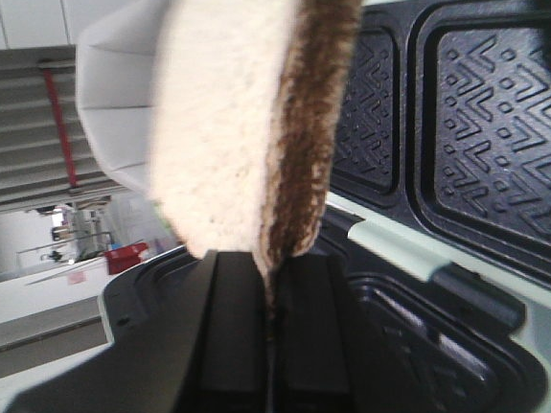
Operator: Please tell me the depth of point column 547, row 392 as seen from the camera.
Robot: About 19.5 cm from the camera.
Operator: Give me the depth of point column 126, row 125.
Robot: Maybe 110.6 cm.
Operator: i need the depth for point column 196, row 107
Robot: Its depth is about 13.6 cm.
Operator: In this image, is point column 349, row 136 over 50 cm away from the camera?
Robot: No
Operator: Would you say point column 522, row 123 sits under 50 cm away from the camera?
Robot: Yes
